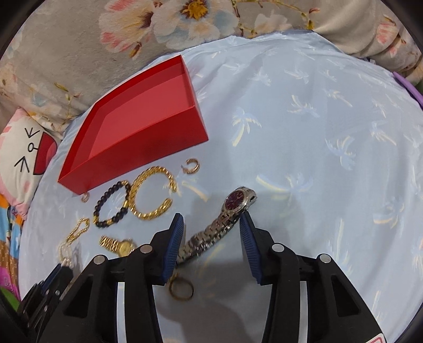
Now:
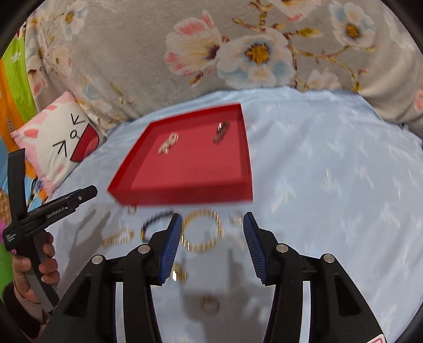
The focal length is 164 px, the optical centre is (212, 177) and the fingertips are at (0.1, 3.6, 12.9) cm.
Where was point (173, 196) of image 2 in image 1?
[120, 162]
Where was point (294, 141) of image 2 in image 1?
[247, 75]
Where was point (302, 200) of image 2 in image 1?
[268, 128]
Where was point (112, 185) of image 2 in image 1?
[62, 173]
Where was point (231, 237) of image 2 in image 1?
[188, 189]
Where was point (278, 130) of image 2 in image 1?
[227, 70]
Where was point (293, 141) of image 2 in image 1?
[245, 75]
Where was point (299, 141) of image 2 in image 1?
[253, 74]
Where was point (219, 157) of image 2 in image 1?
[165, 109]
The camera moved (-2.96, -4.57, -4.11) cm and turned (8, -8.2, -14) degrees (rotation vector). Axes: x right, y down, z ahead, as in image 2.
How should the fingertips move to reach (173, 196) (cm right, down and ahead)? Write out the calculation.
Match in image 1: (120, 162)
Lens distortion: too large to triangulate
Depth by eye ≈ 22.8 cm
Right of the camera ≈ -5.6 cm
Down from the camera ≈ 2.7 cm
From the fingertips = (right, down, depth) − fingertips = (-5.6, 2.7, 22.8) − (0.1, 3.6, 12.9) = (-5.7, -0.9, 9.9) cm
If I closed now, would that point be between the fingertips? no
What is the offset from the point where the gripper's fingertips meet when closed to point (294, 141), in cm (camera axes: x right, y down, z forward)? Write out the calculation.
Match in image 1: (247, 75)
Lens distortion: too large to triangulate
Depth by eye ≈ 27.5 cm
Right of the camera ≈ 15.3 cm
Down from the camera ≈ -6.7 cm
From the fingertips = (right, down, depth) − fingertips = (15.3, -6.7, 27.5) − (0.1, 3.6, 12.9) = (15.2, -10.3, 14.6) cm
If I closed now, would that point be between the fingertips? no
